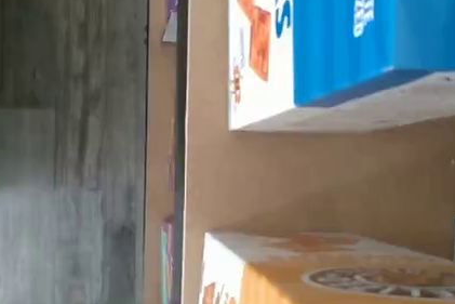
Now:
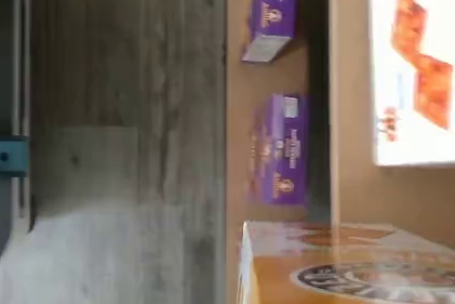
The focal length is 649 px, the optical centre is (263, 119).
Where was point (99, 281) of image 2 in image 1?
[12, 269]
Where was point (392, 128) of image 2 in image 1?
[238, 88]
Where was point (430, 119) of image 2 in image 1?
[258, 73]
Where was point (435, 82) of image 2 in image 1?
[260, 33]
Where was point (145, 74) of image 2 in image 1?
[63, 54]
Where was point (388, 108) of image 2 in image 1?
[235, 68]
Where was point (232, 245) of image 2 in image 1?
[151, 230]
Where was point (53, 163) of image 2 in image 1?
out of view
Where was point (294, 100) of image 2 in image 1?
hidden
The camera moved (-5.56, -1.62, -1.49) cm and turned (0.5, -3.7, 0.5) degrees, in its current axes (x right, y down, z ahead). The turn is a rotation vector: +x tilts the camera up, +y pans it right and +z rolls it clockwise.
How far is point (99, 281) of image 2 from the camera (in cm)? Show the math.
In image 1: (12, 269)
Lens distortion: small
Corrected for the turn = (12, 269) rotated by (-0.5, 3.7, -0.5) degrees = (60, 274)
Parallax in x = 60 - 99 = -39 px
Pixels from centre = 60 - 263 = -203 px
Depth = (focal length * move right - pixels from centre * move ahead) / parallax = (649 * (-5.56) - (-203) * (-1.49)) / (-39) = (-3608.44 - 302.47) / (-39) = -3910.91 / (-39) = 100.3 cm
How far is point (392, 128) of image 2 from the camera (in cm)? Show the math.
In image 1: (238, 88)
Lens distortion: small
Corrected for the turn = (238, 88) rotated by (-0.5, 3.7, -0.5) degrees = (280, 94)
Parallax in x = 280 - 392 = -112 px
Pixels from centre = 280 - 263 = 17 px
Depth = (focal length * move right - pixels from centre * move ahead) / parallax = (649 * (-5.56) - 17 * (-1.49)) / (-112) = (-3608.44 - (-25.33)) / (-112) = -3583.11 / (-112) = 32.0 cm
